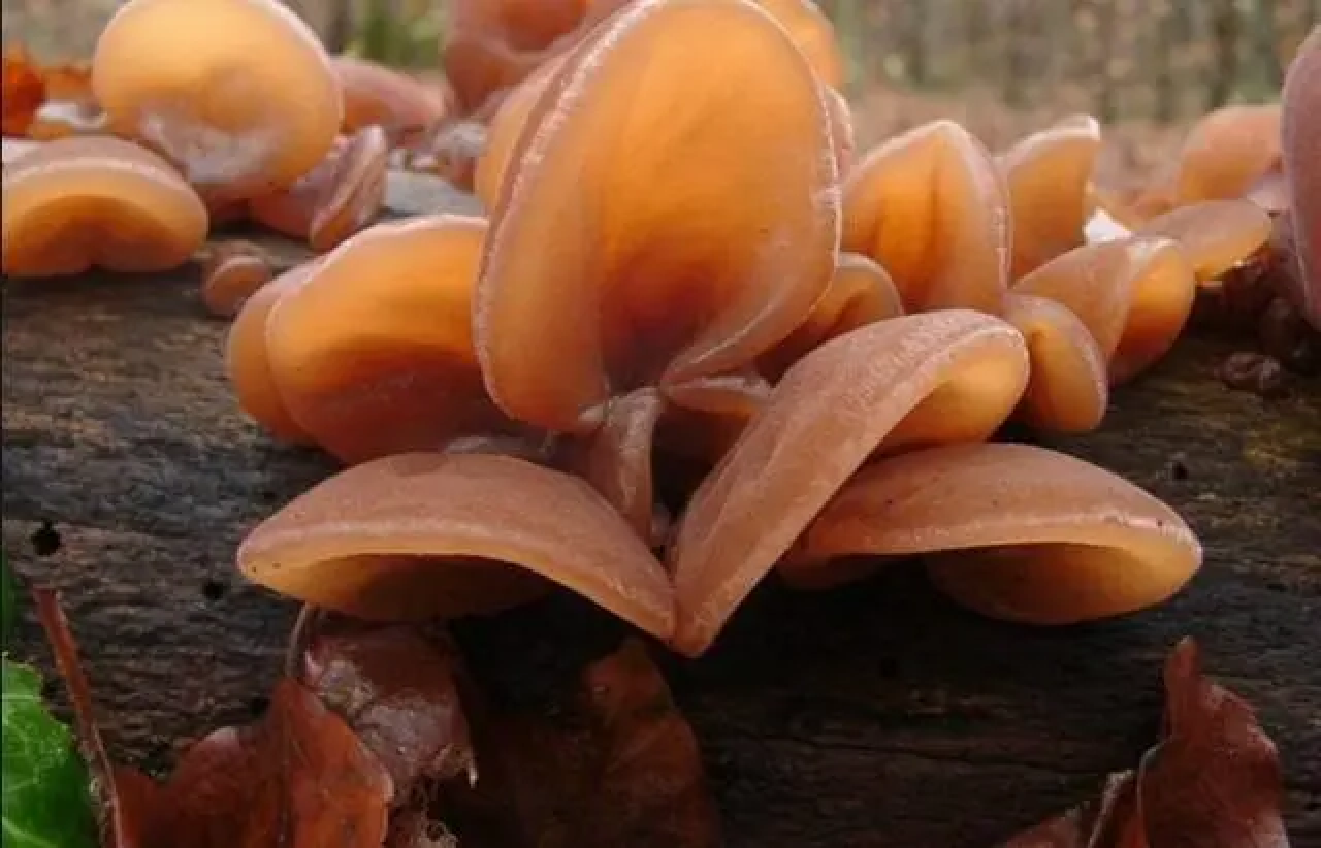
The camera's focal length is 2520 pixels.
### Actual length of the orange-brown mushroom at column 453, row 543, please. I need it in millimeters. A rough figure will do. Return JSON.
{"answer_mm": 38}

